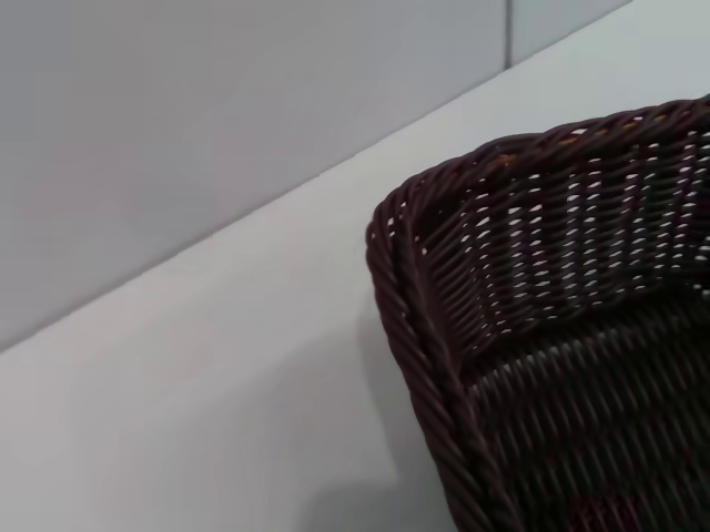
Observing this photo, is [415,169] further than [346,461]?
Yes

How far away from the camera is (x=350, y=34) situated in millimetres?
485

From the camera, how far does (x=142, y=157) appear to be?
18.29 inches

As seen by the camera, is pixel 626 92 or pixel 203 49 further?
pixel 626 92

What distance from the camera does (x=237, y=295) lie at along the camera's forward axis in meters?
0.511

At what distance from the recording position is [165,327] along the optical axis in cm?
50.7

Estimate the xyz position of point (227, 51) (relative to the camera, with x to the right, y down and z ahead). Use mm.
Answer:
(-78, -142, 443)

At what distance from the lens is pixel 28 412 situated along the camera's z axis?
1.592 feet

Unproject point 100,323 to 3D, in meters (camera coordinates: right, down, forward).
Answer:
(-0.190, 0.042, 0.524)

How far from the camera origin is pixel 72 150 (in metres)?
0.433

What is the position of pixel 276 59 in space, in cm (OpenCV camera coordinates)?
(-4.9, -14.4, 46.6)

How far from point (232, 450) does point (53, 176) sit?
0.211 metres

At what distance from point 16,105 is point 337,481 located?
291 millimetres

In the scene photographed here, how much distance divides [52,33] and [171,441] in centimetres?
25.9

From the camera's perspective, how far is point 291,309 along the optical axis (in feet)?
1.612

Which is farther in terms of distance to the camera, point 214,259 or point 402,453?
point 214,259

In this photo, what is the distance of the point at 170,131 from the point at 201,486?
0.769 ft

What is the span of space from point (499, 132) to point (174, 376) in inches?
12.76

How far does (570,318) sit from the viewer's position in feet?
1.468

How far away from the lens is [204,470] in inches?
16.95

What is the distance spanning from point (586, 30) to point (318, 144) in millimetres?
278
